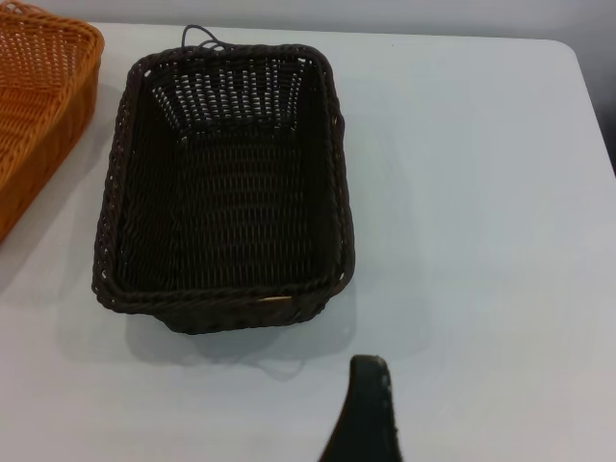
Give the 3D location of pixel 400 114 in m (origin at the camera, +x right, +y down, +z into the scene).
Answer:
(0.110, -0.138, 0.658)

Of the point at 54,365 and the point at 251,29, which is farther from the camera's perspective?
the point at 251,29

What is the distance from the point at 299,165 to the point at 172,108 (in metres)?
0.142

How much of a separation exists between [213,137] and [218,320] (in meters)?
0.241

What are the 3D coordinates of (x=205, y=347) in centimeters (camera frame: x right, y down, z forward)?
(-8.3, 9.5, 50.2)

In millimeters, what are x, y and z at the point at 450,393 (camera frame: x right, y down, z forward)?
(121, 128, 480)

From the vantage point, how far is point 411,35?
2.431 ft

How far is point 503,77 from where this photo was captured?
69.2cm

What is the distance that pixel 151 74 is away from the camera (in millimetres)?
562

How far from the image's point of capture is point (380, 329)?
0.511 metres

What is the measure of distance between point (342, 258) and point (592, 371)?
0.784ft

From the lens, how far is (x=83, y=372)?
0.490 m

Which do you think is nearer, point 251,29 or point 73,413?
point 73,413

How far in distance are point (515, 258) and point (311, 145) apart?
221 mm

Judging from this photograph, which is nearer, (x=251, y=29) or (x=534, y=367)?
(x=534, y=367)

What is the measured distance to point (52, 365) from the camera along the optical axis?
494 millimetres

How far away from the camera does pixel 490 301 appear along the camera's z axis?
52.7 cm

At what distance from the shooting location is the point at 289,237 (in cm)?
55.7

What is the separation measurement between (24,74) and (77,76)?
124 millimetres

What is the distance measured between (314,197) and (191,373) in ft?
0.628

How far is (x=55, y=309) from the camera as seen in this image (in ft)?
1.713
